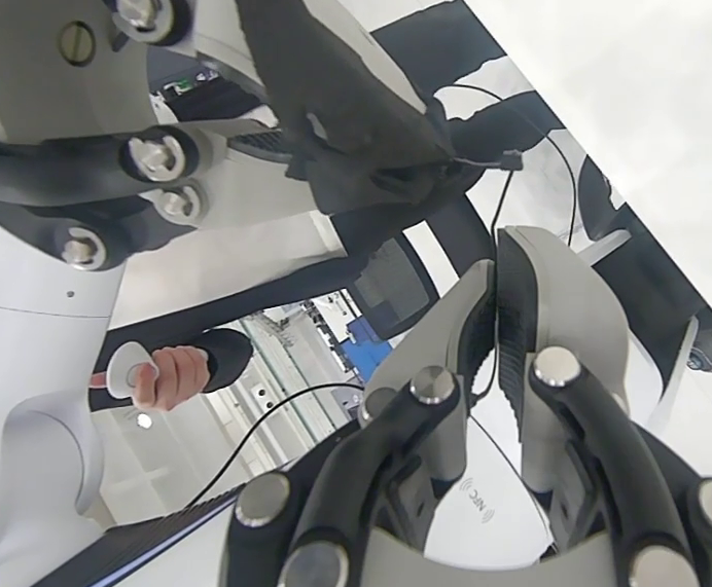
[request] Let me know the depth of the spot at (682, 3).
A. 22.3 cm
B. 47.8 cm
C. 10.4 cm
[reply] A
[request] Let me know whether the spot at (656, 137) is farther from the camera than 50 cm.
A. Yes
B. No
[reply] B
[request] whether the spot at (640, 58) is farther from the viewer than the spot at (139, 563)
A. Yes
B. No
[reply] B
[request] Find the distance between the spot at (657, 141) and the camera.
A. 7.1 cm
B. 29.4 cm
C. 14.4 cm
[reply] B
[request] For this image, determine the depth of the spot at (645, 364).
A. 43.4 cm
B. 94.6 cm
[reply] A
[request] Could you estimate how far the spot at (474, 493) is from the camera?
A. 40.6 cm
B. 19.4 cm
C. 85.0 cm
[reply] A
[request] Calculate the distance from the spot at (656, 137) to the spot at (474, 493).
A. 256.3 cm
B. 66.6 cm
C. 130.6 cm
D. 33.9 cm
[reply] D
